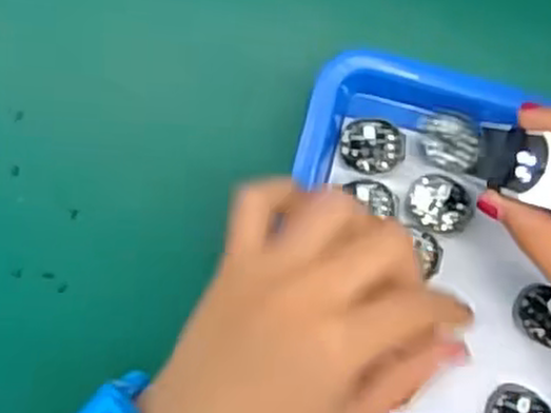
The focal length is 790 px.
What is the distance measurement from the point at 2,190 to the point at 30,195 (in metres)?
0.012

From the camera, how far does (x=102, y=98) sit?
1.198ft

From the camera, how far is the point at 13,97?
361mm

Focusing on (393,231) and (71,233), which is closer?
(393,231)

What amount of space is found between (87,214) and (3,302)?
0.168 ft

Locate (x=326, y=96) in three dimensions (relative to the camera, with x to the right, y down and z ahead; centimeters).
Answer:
(2.2, -4.7, 33.5)

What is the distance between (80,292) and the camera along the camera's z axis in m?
0.364

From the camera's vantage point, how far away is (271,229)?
0.298 meters

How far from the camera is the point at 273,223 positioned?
0.978 feet

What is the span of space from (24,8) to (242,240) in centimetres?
15.2

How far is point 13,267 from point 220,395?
13.1cm

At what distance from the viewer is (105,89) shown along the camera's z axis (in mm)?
365

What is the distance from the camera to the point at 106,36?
363 mm

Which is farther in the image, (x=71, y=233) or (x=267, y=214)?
(x=71, y=233)

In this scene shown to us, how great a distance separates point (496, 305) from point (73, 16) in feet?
0.762

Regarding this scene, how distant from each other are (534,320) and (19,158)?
23.9 cm

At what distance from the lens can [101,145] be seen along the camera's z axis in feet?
1.204

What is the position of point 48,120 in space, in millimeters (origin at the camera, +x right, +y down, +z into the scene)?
(-99, -39, 363)

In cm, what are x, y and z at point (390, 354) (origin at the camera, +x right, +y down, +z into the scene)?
(4.3, 5.4, 29.3)

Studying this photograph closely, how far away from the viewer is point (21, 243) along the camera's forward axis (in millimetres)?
363
